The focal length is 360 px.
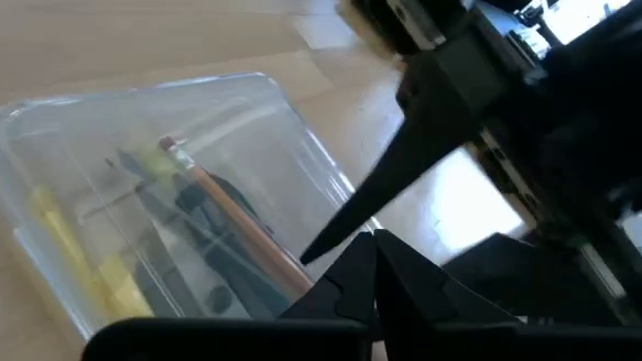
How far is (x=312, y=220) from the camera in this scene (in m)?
0.23

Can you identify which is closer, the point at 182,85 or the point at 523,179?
the point at 523,179

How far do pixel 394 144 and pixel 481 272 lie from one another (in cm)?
6.2

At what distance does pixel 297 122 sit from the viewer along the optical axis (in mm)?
279

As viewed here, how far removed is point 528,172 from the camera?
124 millimetres

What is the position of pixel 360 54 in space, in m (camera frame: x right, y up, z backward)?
(0.047, 0.149, -0.422)

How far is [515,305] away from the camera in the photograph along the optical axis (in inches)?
4.65

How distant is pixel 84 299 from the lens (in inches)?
5.33

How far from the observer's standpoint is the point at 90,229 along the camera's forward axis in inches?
5.88

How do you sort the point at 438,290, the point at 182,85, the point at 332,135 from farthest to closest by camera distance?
the point at 332,135, the point at 182,85, the point at 438,290

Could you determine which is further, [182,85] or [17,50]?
[182,85]

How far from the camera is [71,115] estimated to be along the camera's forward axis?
0.559 ft

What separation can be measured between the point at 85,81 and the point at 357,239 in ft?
0.56

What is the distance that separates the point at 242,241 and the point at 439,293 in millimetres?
142

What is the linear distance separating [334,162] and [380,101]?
140mm

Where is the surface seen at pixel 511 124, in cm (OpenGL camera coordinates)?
(6.6, 1.9, -12.2)

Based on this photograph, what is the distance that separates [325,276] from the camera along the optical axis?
0.07 m

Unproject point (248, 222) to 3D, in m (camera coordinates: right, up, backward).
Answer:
(-0.040, -0.023, -0.197)

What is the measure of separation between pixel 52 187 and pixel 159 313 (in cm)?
6.9

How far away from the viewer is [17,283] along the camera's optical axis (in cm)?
12.7

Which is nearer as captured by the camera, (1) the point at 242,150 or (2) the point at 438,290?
(2) the point at 438,290

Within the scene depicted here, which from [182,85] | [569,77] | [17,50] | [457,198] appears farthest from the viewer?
[457,198]

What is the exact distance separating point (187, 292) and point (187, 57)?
0.16m
